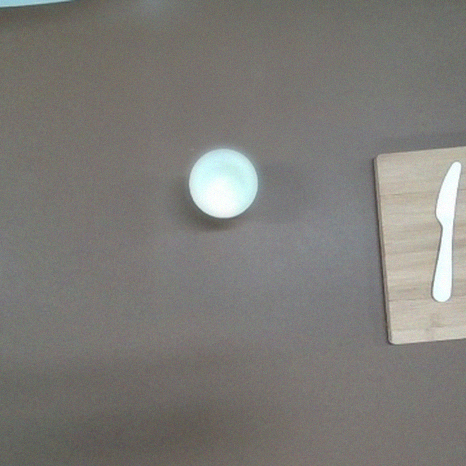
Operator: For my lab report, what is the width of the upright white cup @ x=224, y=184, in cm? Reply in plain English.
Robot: Just about 8.1 centimeters.
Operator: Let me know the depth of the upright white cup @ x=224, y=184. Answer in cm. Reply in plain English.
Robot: The upright white cup @ x=224, y=184 sits about 60.6 centimeters away.
